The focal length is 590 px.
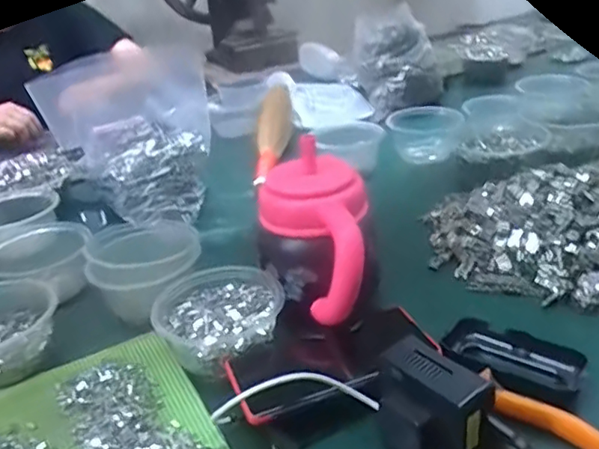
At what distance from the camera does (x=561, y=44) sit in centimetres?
147.4

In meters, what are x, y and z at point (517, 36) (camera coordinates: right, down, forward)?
(0.523, -0.452, 1.420)

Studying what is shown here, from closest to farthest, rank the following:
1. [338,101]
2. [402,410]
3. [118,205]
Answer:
[402,410] < [118,205] < [338,101]

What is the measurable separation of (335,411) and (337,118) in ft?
2.847

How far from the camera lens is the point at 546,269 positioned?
0.605 m

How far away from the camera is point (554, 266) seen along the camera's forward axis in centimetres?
60.3

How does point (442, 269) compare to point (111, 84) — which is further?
point (111, 84)

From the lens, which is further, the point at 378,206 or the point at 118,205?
the point at 378,206

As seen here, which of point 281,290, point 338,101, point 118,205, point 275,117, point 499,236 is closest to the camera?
point 281,290

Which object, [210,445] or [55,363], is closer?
[210,445]

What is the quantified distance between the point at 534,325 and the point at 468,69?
0.917 m

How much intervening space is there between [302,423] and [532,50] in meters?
1.294

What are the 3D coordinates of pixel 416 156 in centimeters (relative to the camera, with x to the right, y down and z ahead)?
(19.0, -11.0, 96.0)

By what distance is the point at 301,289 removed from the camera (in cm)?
56.5

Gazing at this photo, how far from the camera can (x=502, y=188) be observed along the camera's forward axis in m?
0.715

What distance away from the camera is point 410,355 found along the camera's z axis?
0.422 m

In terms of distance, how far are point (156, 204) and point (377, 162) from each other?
357 millimetres

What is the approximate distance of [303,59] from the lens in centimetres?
153.0

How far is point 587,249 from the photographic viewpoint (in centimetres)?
59.7

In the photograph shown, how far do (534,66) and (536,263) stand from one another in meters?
0.991

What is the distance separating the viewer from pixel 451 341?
515 mm

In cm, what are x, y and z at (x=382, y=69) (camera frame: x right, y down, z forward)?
(16.3, -30.5, 116.9)

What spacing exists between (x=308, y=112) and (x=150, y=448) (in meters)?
0.869
